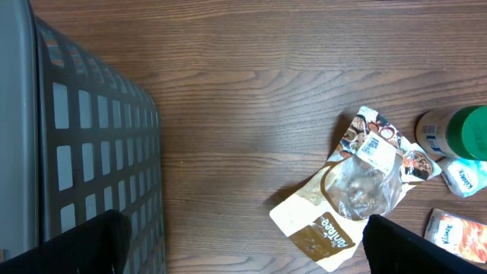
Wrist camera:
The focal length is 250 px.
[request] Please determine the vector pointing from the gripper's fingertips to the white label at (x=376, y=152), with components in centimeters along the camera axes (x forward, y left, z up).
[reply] (22.5, -17.2, 1.5)
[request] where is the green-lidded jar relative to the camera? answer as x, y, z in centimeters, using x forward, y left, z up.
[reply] (29.2, -24.9, 1.4)
